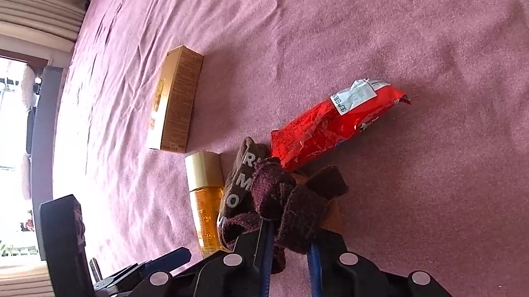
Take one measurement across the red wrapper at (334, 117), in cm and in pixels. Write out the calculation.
Real size ≈ 3.2 cm
Edges: (324, 100), (347, 139)
Size in the image = √((347 - 324)² + (139 - 100)²) = 45 px
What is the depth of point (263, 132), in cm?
21.5
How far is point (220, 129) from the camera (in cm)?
24.1
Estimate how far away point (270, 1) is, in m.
0.224
